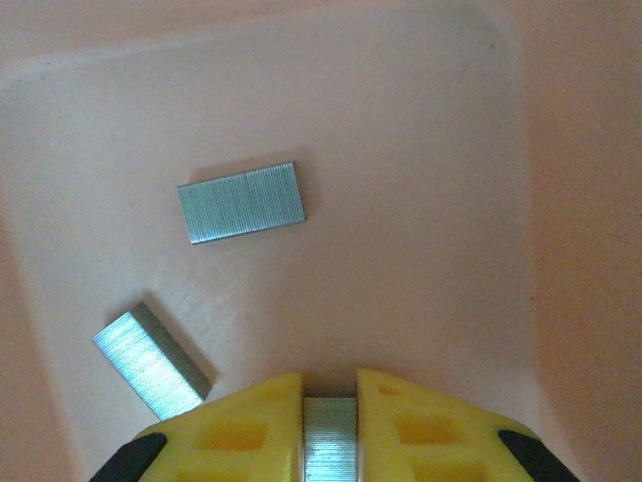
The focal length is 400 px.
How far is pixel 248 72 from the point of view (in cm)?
7.9

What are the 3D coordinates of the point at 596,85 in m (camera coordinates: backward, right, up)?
(-0.062, 0.044, 0.025)

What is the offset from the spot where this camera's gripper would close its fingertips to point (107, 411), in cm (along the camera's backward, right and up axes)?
(-0.4, -5.5, -0.6)

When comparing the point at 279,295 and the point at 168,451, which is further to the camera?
the point at 279,295

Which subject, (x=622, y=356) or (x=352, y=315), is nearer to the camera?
(x=622, y=356)

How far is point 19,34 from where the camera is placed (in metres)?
0.077

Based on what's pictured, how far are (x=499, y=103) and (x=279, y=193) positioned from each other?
4.7cm

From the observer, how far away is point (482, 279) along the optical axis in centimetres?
8.6

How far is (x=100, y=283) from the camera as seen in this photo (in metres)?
0.090

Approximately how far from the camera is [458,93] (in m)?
0.078

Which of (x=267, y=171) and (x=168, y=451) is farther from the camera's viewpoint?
(x=267, y=171)

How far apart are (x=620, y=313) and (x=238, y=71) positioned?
0.081 metres

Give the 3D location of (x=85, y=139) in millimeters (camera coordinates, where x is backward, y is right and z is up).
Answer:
(-84, -50, 23)

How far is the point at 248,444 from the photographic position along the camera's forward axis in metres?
0.071

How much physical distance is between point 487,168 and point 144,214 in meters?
0.073

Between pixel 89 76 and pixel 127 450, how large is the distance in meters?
0.072

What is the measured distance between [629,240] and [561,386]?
36mm

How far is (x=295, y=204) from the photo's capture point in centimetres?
8.3

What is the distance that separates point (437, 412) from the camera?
2.75 inches

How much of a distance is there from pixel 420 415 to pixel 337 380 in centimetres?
2.6

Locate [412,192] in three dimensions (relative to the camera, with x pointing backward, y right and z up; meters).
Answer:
(-0.083, 0.019, 0.011)

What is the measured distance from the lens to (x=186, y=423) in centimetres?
6.8

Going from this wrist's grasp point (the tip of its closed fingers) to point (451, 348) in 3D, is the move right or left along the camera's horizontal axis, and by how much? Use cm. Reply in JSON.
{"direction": "right", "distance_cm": 2.8}

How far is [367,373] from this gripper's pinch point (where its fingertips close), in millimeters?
13
